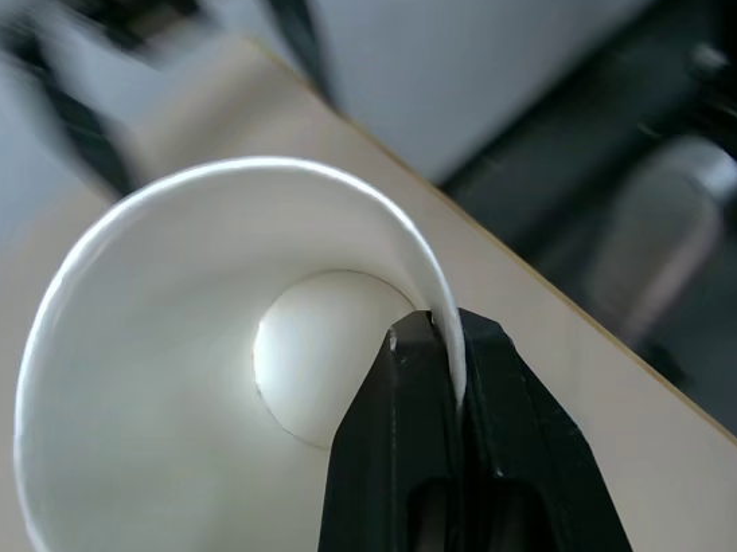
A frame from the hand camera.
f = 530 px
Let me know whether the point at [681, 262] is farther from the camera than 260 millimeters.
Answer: Yes.
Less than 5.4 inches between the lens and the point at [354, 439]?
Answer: Yes.
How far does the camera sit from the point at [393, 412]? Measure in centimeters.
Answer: 6.4
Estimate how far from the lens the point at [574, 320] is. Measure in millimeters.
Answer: 304
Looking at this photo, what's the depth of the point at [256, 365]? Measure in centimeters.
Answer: 14.1
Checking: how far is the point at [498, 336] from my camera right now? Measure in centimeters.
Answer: 7.5
